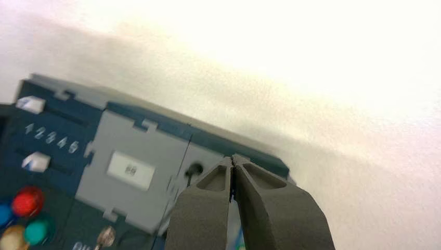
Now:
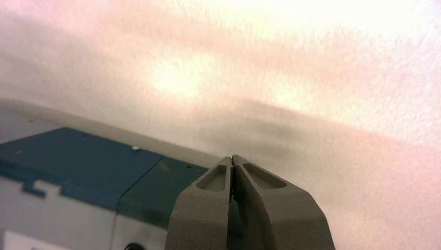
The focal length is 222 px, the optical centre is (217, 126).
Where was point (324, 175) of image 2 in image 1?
[309, 165]
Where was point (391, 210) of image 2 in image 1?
[357, 192]
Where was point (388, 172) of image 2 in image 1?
[352, 163]
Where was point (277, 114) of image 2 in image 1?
[277, 121]
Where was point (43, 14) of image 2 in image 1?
[133, 54]
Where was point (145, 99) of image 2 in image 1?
[190, 109]
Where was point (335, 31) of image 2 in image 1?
[312, 72]
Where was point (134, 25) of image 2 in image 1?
[189, 63]
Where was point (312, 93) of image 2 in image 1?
[299, 109]
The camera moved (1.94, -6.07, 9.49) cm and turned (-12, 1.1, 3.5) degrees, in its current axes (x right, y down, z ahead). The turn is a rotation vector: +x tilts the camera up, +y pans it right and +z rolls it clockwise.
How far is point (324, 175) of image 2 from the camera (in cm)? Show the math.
Same point in image 1: (309, 165)
Lens distortion: small
With the camera's turn undone = (309, 165) rotated by (12, -1.1, -3.5) degrees = (304, 113)
Parallax in y = 113 − 175 = -62 px
Pixels from centre = 113 − 126 = -13 px
Depth = (focal length × move down − pixels from centre × move ahead) / parallax = (222 × (-6.07) − (-13) × 9.49) / (-62) = (-1347.54 − (-123.37)) / (-62) = -1224.17 / (-62) = 19.7 cm
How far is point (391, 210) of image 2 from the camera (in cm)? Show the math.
Same point in image 1: (357, 192)
Lens distortion: small
With the camera's turn undone = (357, 192) rotated by (12, -1.1, -3.5) degrees = (349, 135)
Parallax in y = 135 − 210 = -75 px
Pixels from centre = 135 − 126 = 9 px
Depth = (focal length × move down − pixels from centre × move ahead) / parallax = (222 × (-6.07) − 9 × 9.49) / (-75) = (-1347.54 − 85.41) / (-75) = -1432.95 / (-75) = 19.1 cm
